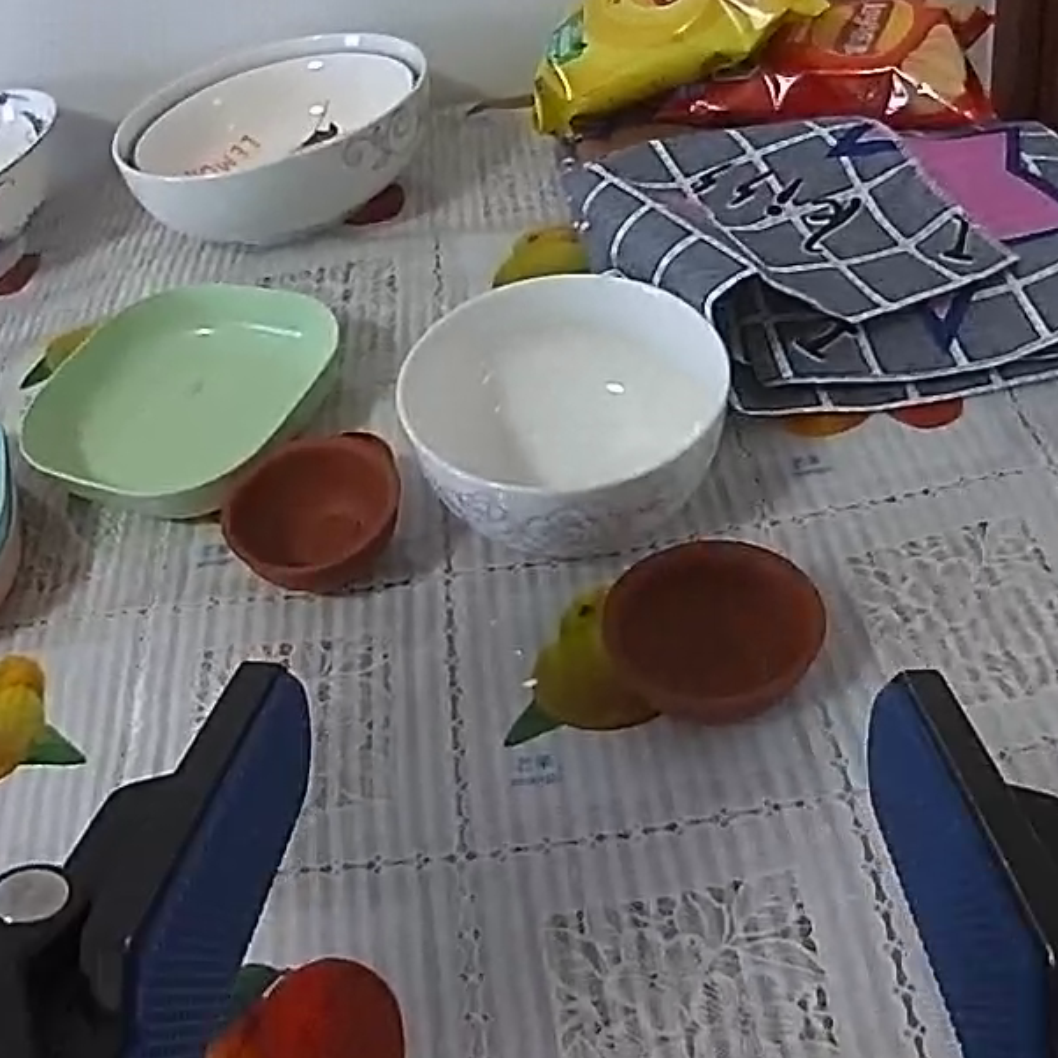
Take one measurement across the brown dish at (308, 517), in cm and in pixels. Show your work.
Real size ≈ 7.0 cm
Opposite edges: (221, 527), (397, 504)
Size in the image = √((397 - 221)² + (527 - 504)²) = 177 px
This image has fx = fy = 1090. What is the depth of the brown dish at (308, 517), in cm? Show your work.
Depth = focal length · real size / size in the image = 1090 · 7.0 / 177 = 43.1 cm
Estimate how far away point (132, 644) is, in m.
0.392
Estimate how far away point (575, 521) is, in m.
0.365
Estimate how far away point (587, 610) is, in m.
0.389
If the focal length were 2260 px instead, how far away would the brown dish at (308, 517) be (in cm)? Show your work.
Depth = focal length · real size / size in the image = 2260 · 7.0 / 177 = 89.4 cm
